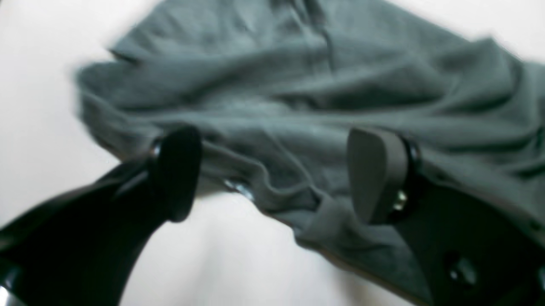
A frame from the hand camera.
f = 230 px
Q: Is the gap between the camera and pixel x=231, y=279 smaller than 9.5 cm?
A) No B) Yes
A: A
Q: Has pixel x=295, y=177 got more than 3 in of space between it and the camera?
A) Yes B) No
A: A
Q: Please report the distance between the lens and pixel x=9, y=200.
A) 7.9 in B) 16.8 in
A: A
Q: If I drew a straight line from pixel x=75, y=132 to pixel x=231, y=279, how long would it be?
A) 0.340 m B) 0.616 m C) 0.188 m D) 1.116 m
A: C
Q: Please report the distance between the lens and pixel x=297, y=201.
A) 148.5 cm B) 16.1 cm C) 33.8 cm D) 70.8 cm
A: B
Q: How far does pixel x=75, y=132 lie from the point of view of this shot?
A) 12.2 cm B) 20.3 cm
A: B
